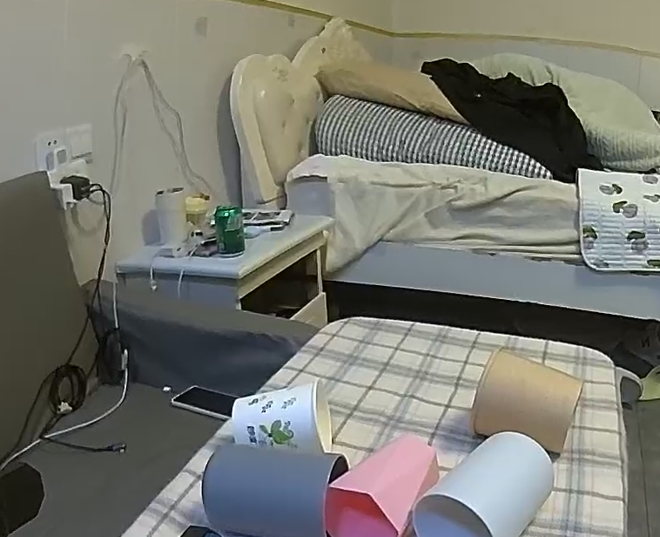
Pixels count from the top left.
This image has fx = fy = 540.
Q: i need the depth for the spot at pixel (67,104)
Use centimeters. Leave out the unit.
A: 106.8
Q: The spot at pixel (136,13) is how far from the spot at pixel (362,500)? Use centimeters. Leave out the unit.
A: 130.2
Q: Would you say the spot at pixel (602,296) lies more than 80 cm from where the camera is? Reply YES or NO.
A: YES
Q: ok so the spot at pixel (511,451) and the spot at pixel (166,9), which one is further away from the camera in this shot
A: spot at pixel (166,9)
Q: I need to know if the spot at pixel (362,500) is closer than 20 cm to the camera. Reply YES or NO.
A: NO
Q: Of the two, the spot at pixel (582,444) and the spot at pixel (136,13), which one is farther back?
A: spot at pixel (136,13)
